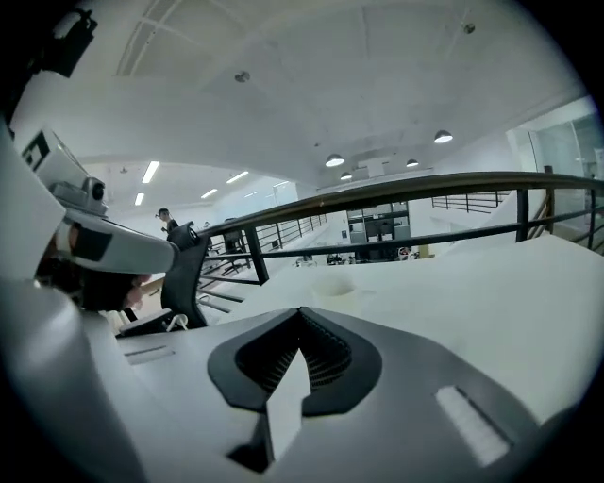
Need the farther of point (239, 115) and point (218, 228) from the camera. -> Point (239, 115).
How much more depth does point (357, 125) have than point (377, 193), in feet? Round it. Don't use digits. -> Nine feet.
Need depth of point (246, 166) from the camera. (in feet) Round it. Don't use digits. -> Nine feet.
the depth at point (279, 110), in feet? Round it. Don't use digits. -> Seven feet.
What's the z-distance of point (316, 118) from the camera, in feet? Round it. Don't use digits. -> Nine feet.
